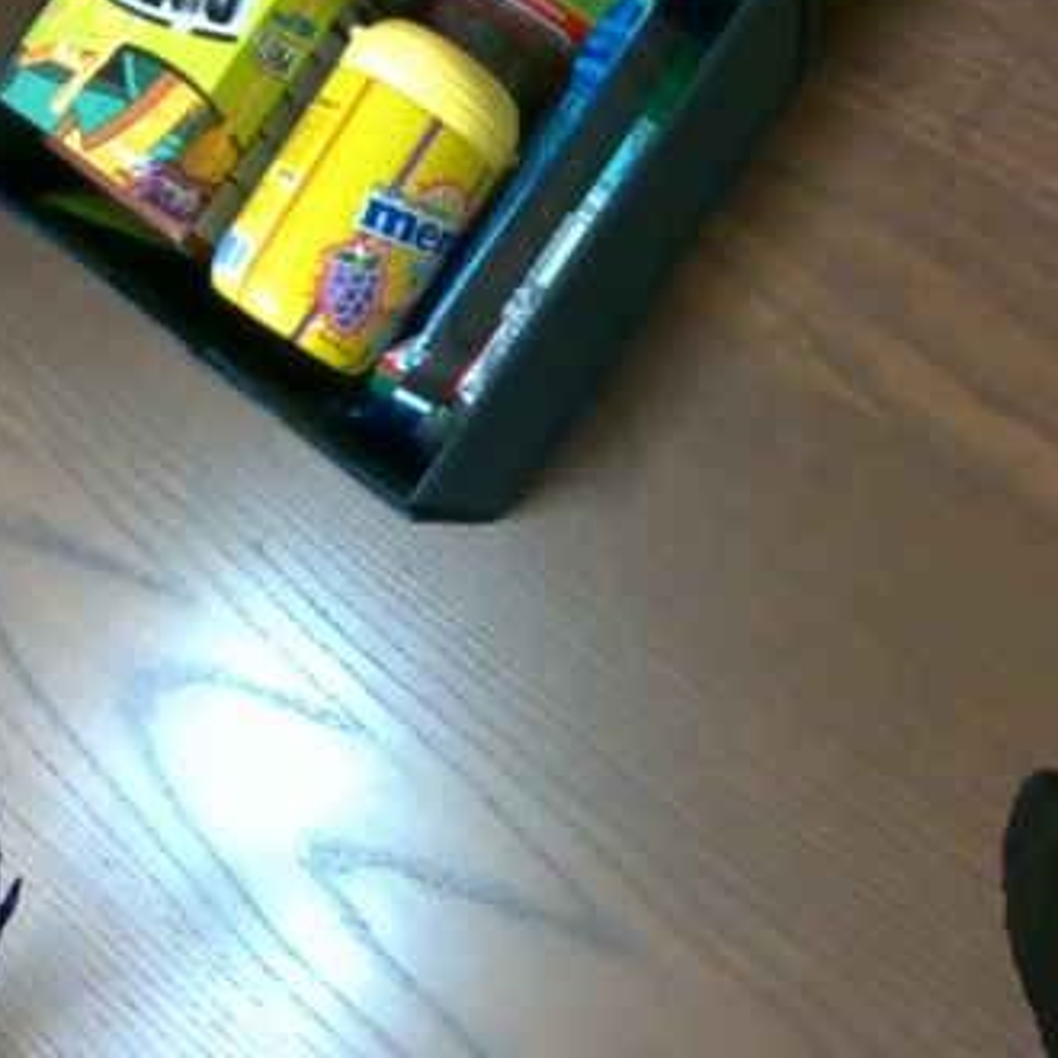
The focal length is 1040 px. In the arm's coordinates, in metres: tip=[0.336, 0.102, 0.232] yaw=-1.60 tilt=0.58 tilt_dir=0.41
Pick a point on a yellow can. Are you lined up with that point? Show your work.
Yellow can: pixel (399, 155)
Where the gripper would land: (695, 653)
Gap right in the picture ≈ -0.071 m
Gap up in the picture ≈ 0.138 m
Picture right, in the arm's axes = (cos(yaw), sin(yaw)) = (cos(-1.60), sin(-1.60)) = (-0.029, -1.000)
Picture up, in the arm's axes = (-sin(yaw), cos(yaw)) = (1.000, -0.029)
Move = gap right × picture right + gap up × picture up = -0.071 × (-0.029, -1.000) + 0.138 × (1.000, -0.029) = (0.140, 0.067) m
New position = tip + move = (0.336, 0.102) + (0.140, 0.067) = (0.476, 0.169) m
Length of the move = √(0.140² + 0.067²) = 0.155 m
Lined up (within 0.02 m)? 0.155 ≥ 0.02, so no
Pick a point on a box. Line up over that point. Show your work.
Box: pixel (533, 405)
Where the gripper would land: (695, 653)
Gap right in the picture ≈ -0.042 m
Gap up in the picture ≈ 0.074 m
Picture right, in the arm's axes = (cos(yaw), sin(yaw)) = (cos(-1.60), sin(-1.60)) = (-0.029, -1.000)
Picture up, in the arm's axes = (-sin(yaw), cos(yaw)) = (1.000, -0.029)
Move = gap right × picture right + gap up × picture up = -0.042 × (-0.029, -1.000) + 0.074 × (1.000, -0.029) = (0.075, 0.040) m
New position = tip + move = (0.336, 0.102) + (0.075, 0.040) = (0.411, 0.142) m
Length of the move = √(0.075² + 0.040²) = 0.085 m
Lined up before moving (within 0.02 m)? 0.085 ≥ 0.02, so no
